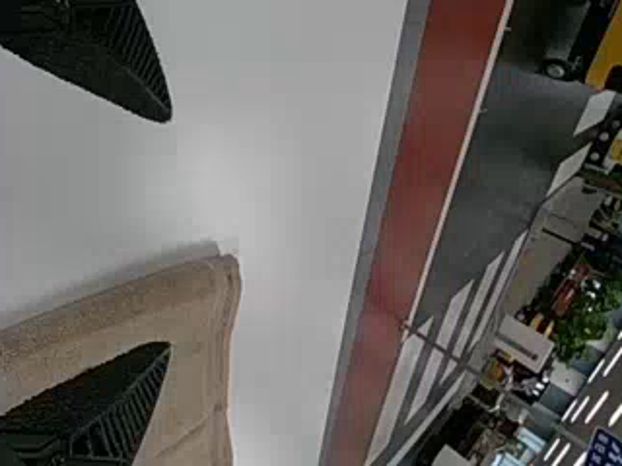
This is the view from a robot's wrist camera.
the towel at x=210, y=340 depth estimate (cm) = 41
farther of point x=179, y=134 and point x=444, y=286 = point x=444, y=286
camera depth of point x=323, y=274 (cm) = 54
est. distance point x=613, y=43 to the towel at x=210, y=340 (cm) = 377
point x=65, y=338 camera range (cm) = 30
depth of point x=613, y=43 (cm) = 295
